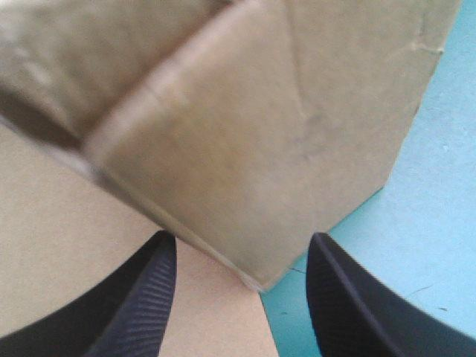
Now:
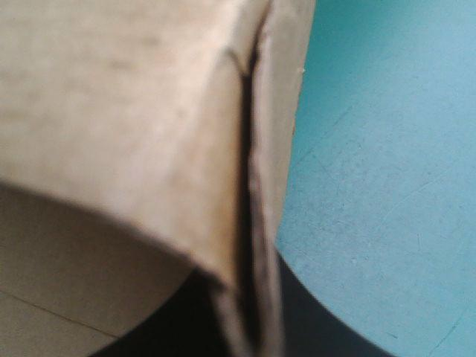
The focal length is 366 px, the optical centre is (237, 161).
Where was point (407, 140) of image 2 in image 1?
out of view
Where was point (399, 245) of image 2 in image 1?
out of view
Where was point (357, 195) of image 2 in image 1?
[458, 85]
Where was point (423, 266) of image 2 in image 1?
out of view
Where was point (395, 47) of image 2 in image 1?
out of view
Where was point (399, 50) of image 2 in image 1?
out of view
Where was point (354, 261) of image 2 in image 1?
[444, 150]
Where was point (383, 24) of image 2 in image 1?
out of view
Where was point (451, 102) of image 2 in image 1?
out of view
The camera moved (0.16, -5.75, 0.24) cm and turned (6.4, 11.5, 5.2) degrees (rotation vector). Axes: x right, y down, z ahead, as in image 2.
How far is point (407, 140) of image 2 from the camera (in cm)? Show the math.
In image 1: out of view, so can't triangulate
Depth by eye ≈ 29.5 cm
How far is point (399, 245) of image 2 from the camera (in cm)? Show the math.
In image 1: out of view, so can't triangulate
Depth by eye ≈ 25.5 cm
